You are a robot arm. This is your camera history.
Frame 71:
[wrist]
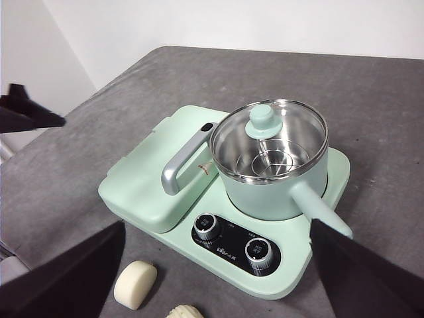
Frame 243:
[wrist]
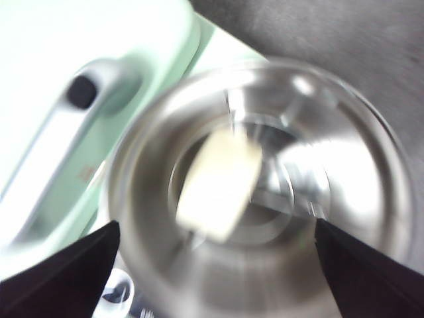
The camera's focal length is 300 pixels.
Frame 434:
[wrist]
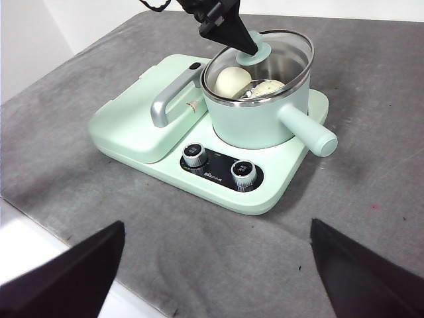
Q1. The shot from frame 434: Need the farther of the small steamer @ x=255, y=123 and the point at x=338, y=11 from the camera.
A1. the point at x=338, y=11

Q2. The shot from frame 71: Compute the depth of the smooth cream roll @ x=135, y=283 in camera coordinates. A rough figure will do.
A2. 416 mm

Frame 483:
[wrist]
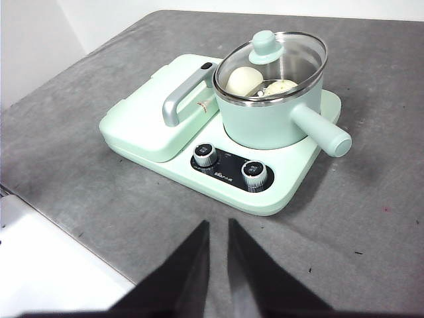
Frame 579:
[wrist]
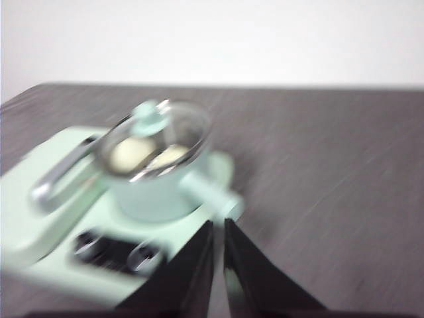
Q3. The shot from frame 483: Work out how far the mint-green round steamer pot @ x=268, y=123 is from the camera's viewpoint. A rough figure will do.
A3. 398 mm

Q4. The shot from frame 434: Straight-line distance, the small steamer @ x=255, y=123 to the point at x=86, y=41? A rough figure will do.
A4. 1346 mm

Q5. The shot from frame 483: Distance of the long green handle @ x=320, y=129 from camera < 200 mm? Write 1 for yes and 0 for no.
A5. 0

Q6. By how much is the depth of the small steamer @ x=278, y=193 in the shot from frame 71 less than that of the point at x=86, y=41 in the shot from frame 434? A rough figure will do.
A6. 1078 mm

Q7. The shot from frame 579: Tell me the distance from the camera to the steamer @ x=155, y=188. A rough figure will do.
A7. 366 mm

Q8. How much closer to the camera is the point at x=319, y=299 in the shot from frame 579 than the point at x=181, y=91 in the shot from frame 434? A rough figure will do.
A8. 140 mm

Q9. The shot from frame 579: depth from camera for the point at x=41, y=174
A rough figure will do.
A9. 467 mm

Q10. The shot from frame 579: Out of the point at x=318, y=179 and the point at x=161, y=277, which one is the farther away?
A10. the point at x=318, y=179

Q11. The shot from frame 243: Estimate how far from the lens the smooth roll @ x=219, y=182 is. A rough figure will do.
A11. 173 mm

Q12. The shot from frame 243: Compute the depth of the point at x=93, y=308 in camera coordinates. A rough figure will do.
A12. 103 mm

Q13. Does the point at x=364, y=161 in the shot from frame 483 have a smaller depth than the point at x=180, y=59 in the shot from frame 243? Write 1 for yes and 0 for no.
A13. 0

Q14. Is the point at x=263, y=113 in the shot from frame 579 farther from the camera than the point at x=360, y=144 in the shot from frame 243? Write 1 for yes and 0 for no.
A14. 1

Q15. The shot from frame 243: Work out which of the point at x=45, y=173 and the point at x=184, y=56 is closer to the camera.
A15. the point at x=45, y=173

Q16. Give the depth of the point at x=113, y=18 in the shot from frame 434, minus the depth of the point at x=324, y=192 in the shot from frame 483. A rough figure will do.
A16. 805 mm

